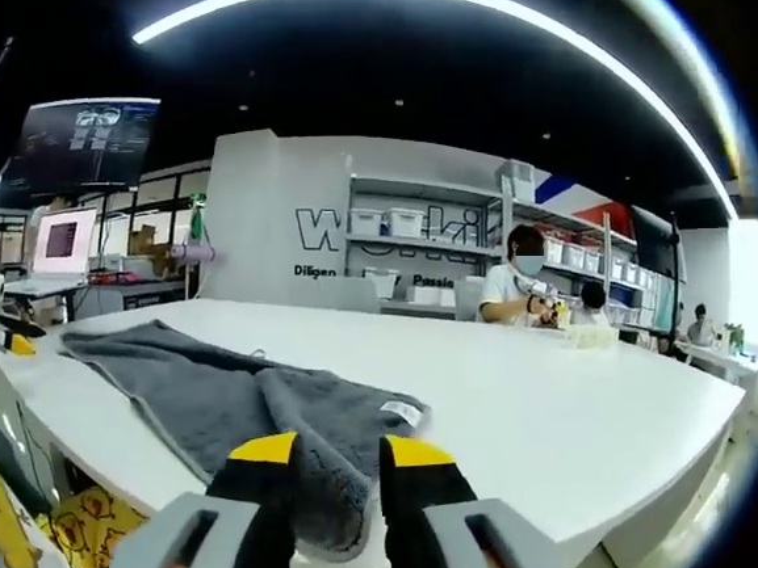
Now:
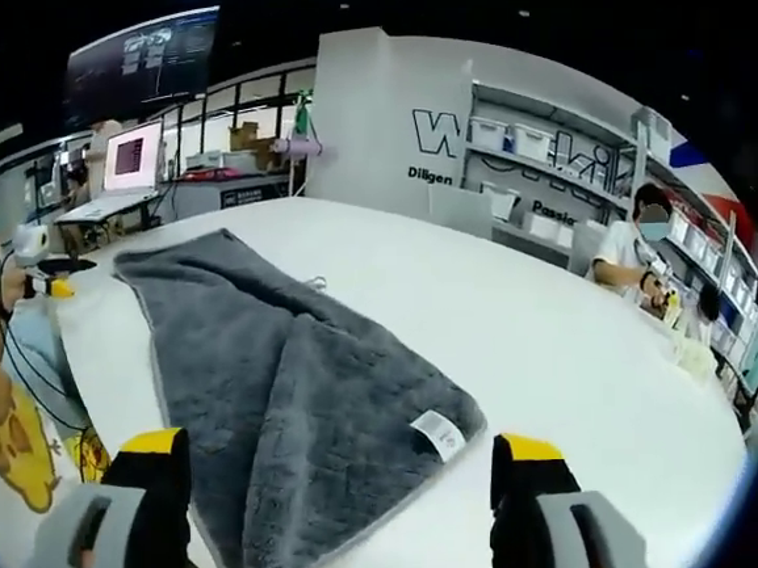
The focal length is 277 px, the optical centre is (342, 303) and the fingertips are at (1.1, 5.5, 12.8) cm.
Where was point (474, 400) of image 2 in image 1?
[412, 396]
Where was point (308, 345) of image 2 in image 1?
[280, 385]
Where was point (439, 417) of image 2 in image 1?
[395, 403]
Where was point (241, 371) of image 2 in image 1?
[231, 409]
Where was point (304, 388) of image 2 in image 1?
[294, 408]
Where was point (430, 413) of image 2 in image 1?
[389, 402]
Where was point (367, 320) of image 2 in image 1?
[313, 368]
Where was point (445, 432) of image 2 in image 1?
[404, 408]
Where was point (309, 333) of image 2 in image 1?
[277, 378]
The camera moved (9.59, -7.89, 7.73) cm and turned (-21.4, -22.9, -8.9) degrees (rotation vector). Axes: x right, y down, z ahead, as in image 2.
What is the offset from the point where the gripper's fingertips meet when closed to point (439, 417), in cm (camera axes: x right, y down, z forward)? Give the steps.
Match in image 1: (395, 403)
Lens distortion: significant, but it mostly cancels in the depth
With the camera's turn undone = (395, 403) rotated by (21.4, 22.9, 8.9) degrees = (508, 318)
Parallax in y = 318 − 417 = -99 px
Pixels from centre = 318 − 303 = 15 px
Depth = (focal length × move down − pixels from centre × move ahead) / parallax = (277 × (-7.89) − 15 × 7.73) / (-99) = (-2185.53 − 115.95) / (-99) = -2301.48 / (-99) = 23.2 cm
Right of the camera ≈ 9.1 cm
Down from the camera ≈ 10.7 cm
Offset = (right, down, depth) − fingertips = (9.1, 10.7, 23.2) − (1.1, 5.5, 12.8) = (8.0, 5.2, 10.4) cm
Between the fingers? no
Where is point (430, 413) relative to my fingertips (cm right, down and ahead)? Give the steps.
Match in image 1: (389, 402)
Lens distortion: small
With the camera's turn undone = (389, 402) rotated by (21.4, 22.9, 8.9) degrees = (501, 316)
Parallax in y = 316 − 413 = -97 px
Pixels from centre = 316 − 303 = 13 px
Depth = (focal length × move down − pixels from centre × move ahead) / parallax = (277 × (-7.89) − 13 × 7.73) / (-97) = (-2185.53 − 100.49) / (-97) = -2286.02 / (-97) = 23.6 cm
Right of the camera ≈ 8.3 cm
Down from the camera ≈ 10.4 cm
Offset = (right, down, depth) − fingertips = (8.3, 10.4, 23.6) − (1.1, 5.5, 12.8) = (7.2, 4.9, 10.8) cm
Between the fingers? no
